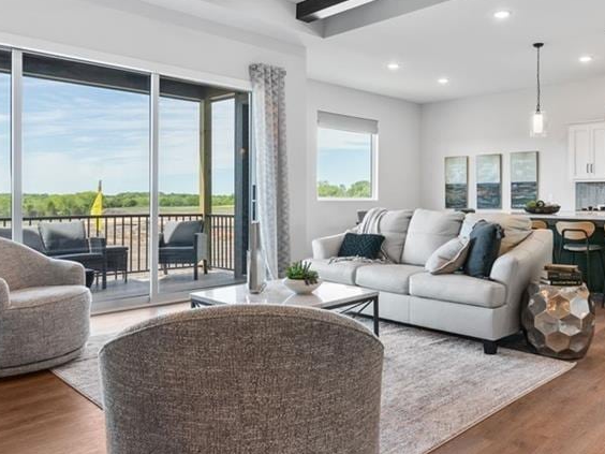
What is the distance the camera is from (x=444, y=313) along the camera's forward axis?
380 cm

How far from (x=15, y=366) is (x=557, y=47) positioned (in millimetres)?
5975

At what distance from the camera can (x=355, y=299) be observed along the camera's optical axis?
3522 mm

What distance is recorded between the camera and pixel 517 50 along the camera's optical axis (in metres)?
5.88

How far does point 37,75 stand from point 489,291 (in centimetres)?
412

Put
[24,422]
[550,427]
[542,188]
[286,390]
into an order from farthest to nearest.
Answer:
1. [542,188]
2. [24,422]
3. [550,427]
4. [286,390]

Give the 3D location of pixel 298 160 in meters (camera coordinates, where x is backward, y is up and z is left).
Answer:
(-6.30, 0.81, 0.01)

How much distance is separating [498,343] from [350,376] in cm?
273

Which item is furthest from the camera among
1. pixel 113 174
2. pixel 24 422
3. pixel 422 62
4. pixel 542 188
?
pixel 542 188

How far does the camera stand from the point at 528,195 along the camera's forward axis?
7913 mm

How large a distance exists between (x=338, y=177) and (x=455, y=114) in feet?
8.45

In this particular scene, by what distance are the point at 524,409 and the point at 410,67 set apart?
5240 mm

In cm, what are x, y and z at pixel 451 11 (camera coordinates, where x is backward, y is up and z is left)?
(-468, 205, -142)

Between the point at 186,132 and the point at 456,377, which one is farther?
the point at 186,132

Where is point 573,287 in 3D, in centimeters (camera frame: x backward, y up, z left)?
(-336, -42, -187)

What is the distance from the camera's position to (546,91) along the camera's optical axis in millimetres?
7608

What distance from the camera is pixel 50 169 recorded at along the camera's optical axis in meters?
4.84

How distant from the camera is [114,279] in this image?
17.6 feet

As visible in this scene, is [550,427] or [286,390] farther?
[550,427]

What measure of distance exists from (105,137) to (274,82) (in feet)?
6.16

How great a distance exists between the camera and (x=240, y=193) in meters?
6.10

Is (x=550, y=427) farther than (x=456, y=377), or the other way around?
(x=456, y=377)

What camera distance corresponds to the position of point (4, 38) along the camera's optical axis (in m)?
4.39
